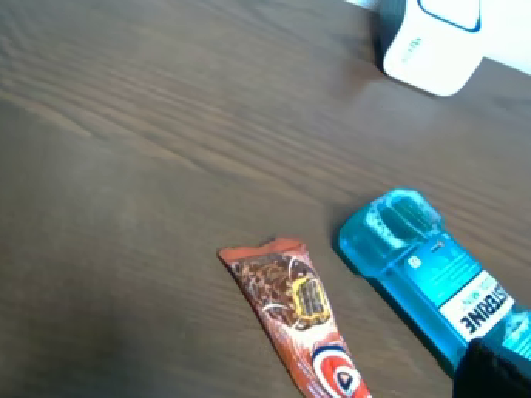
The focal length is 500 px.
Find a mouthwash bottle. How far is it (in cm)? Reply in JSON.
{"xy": [431, 279], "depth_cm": 28.4}
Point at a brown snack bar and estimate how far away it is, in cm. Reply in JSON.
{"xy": [273, 272], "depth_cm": 26.6}
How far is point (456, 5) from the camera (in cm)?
48.1
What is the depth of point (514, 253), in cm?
38.0
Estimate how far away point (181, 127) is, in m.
0.342
